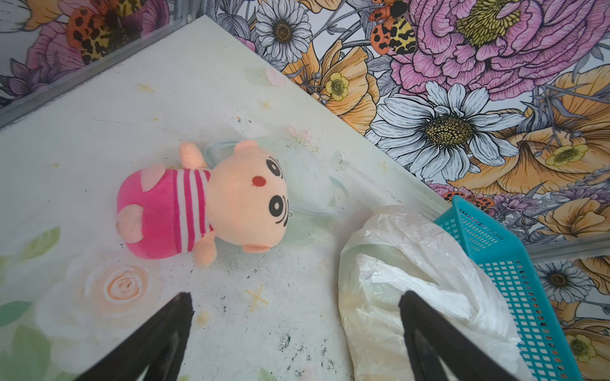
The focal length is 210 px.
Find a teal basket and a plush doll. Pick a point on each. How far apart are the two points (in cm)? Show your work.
Teal basket: at (492, 246), depth ≈ 52.3 cm
Plush doll: at (179, 208), depth ≈ 20.1 cm
Offset in the image plane ≈ 60.1 cm
Depth offset = 52.3 - 20.1 = 32.2 cm
Distance = √(offset in the image plane² + depth offset²) = √(60.1² + 32.2²) = 68.2 cm
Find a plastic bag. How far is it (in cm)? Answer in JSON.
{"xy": [401, 254], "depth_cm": 26.4}
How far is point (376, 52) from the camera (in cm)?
44.9
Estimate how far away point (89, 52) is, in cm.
31.8
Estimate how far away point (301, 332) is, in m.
0.272
